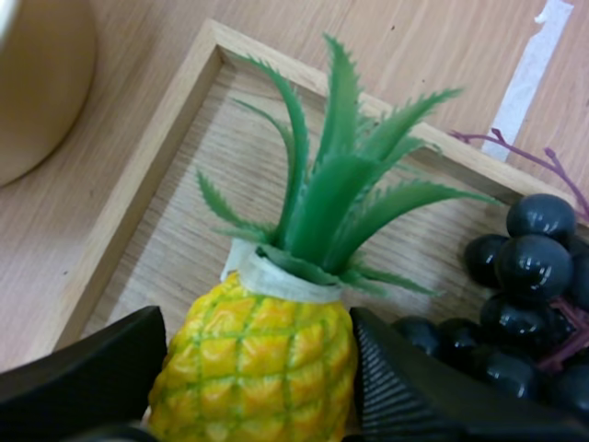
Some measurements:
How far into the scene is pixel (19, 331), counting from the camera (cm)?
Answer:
15.2 centimeters
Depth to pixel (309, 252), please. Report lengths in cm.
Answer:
9.9 centimeters
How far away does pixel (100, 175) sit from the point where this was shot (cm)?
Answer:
15.6 centimeters
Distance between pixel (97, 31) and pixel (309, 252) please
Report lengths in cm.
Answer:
14.8 centimeters
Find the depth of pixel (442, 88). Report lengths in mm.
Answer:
160 millimeters
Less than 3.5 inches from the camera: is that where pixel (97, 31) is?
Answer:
nope
